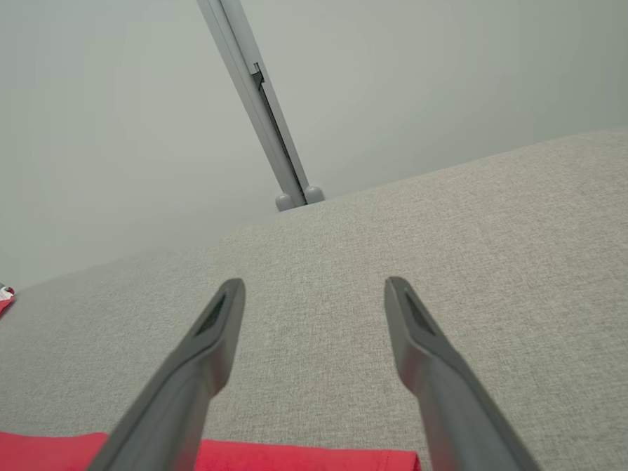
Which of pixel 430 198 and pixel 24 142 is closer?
pixel 430 198

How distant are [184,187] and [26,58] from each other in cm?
36.3

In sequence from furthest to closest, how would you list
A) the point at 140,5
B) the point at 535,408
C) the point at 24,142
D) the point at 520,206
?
1. the point at 24,142
2. the point at 140,5
3. the point at 520,206
4. the point at 535,408

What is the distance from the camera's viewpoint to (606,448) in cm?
14.5

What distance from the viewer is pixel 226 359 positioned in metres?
0.082

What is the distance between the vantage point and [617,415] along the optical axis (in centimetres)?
15.3

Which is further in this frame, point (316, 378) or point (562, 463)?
point (316, 378)

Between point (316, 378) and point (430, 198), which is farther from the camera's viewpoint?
point (430, 198)

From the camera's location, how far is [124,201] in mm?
809

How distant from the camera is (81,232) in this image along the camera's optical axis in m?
0.867

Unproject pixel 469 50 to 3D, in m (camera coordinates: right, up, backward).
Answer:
(0.260, 0.310, -0.595)

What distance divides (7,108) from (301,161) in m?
0.611

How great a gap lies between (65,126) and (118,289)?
19.99 inches

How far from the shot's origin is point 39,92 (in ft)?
2.221

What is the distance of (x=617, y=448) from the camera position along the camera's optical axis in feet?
0.473

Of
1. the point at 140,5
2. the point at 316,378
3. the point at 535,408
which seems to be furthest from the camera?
the point at 140,5

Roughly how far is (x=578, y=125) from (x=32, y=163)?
3.700ft

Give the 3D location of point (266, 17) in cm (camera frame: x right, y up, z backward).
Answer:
(-7.9, 35.9, -58.9)

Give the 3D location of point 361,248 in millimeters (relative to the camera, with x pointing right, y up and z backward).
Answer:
(42, -12, -314)

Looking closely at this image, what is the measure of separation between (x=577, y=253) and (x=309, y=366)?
0.647 feet

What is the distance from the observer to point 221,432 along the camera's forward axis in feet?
0.674

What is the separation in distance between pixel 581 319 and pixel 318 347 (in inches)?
6.24

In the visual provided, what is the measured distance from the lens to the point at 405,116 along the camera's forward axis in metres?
0.664
